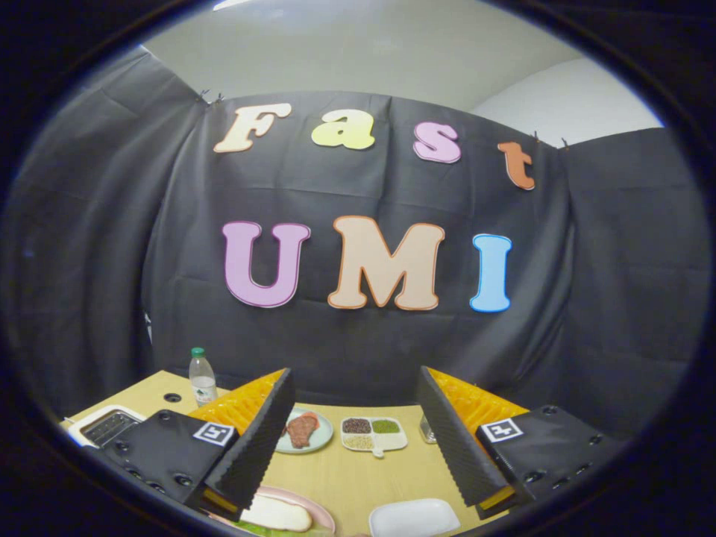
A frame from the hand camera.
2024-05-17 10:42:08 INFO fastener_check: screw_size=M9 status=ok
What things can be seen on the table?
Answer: There is a bottle with a green cap, a plate with what looks like a piece of meat, a divided tray with small items in it, a white tray, a pink-rimmed plate with food, and a tray at the left edge.
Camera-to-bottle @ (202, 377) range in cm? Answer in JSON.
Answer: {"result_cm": 41.3}
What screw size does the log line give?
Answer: The log line gives a screw size of M9.
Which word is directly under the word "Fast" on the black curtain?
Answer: The word "UMI" is under "Fast".
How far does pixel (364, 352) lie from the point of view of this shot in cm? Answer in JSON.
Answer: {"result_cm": 75.3}
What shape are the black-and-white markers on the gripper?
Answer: The markers are square.
